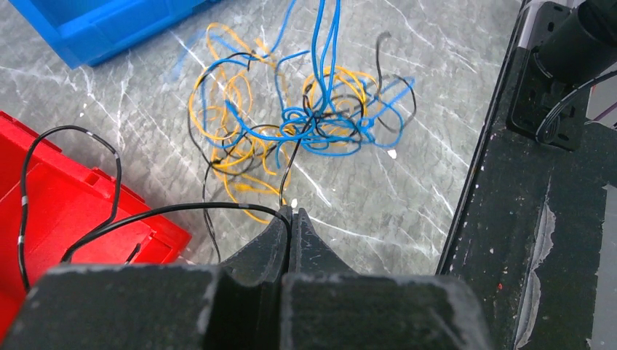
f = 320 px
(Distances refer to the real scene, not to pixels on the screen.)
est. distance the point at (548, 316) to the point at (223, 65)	14.7 in
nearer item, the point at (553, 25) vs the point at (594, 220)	The point at (594, 220)
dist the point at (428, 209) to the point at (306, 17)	10.1 in
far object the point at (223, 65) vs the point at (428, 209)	The point at (223, 65)
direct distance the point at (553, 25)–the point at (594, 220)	9.3 in
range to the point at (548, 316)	9.8 in
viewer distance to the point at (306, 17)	14.4 in
